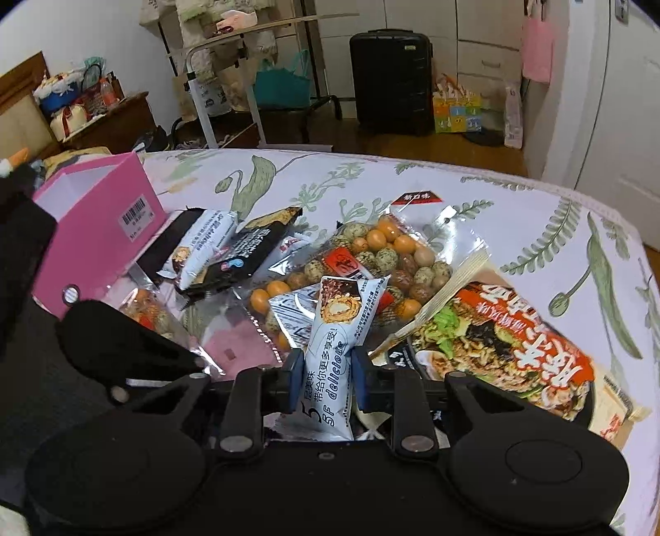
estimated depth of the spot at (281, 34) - 1.30 m
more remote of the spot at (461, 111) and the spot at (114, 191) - the spot at (461, 111)
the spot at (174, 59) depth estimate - 1.40 m
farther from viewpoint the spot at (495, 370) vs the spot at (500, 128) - the spot at (500, 128)
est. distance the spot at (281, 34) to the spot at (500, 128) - 1.32 m
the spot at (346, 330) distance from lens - 0.15 m
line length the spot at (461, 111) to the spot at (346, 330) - 1.57 m
